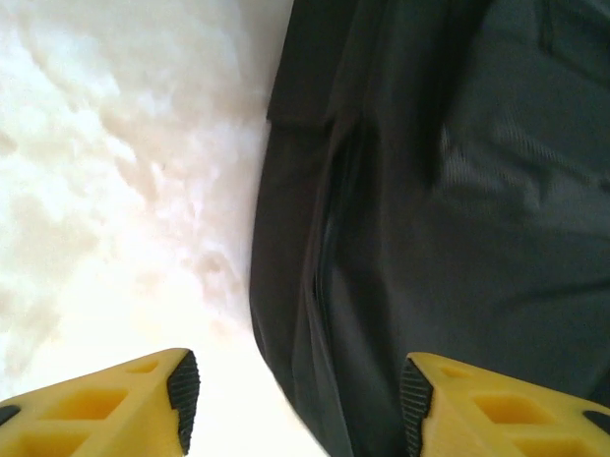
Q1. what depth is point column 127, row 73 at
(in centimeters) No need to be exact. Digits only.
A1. 20

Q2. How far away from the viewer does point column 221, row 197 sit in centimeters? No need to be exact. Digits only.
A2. 23

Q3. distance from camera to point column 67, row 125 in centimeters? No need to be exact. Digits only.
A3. 19

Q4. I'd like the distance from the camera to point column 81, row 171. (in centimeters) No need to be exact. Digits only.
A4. 20

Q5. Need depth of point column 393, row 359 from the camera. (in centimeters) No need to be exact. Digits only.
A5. 20

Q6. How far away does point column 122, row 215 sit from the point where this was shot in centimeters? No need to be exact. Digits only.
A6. 21

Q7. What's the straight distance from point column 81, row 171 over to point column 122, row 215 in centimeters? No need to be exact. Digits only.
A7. 3

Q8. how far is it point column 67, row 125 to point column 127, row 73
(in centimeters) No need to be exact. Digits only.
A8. 4

